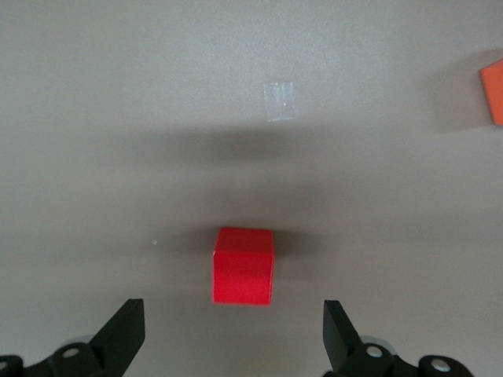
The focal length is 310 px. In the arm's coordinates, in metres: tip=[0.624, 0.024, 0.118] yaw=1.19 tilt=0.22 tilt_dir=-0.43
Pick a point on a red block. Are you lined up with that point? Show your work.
Red block: pixel (244, 255)
Going straight down, the gripper lands at: (243, 220)
Gap right in the image ≈ 0.002 m
Gap up in the image ≈ -0.011 m
Image right, in the arm's axes = (cos(yaw), sin(yaw)) = (cos(1.19), sin(1.19)) = (0.372, 0.928)
Image up, in the arm's axes = (-sin(yaw), cos(yaw)) = (-0.928, 0.372)
Move = gap right × image right + gap up × image up = 0.002 × (0.372, 0.928) + (-0.011) × (-0.928, 0.372) = (0.011, -0.002) m
Goal = tip + move = (0.624, 0.024) + (0.011, -0.002) = (0.635, 0.022) m
Distance to move = √(0.011² + (-0.002)²) = 0.011 m
Lined up (within 0.02 m)? 0.011 < 0.02, so yes
